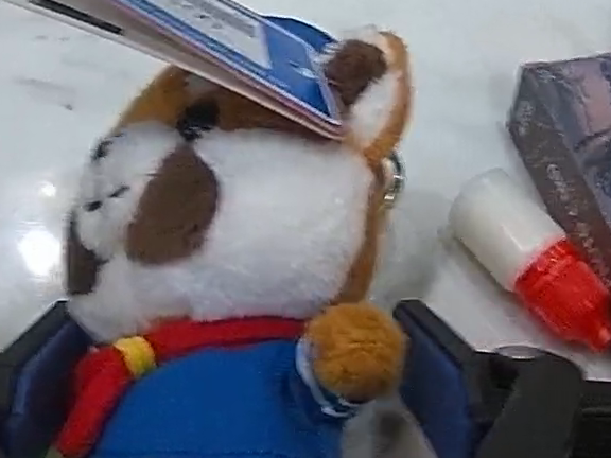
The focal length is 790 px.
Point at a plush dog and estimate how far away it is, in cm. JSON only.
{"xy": [225, 234], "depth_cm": 12.2}
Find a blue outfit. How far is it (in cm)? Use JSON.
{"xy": [248, 406], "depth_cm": 10.8}
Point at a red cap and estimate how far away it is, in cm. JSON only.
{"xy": [560, 286], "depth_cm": 16.1}
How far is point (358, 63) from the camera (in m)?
0.141
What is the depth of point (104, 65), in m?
0.234
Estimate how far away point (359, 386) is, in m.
0.104
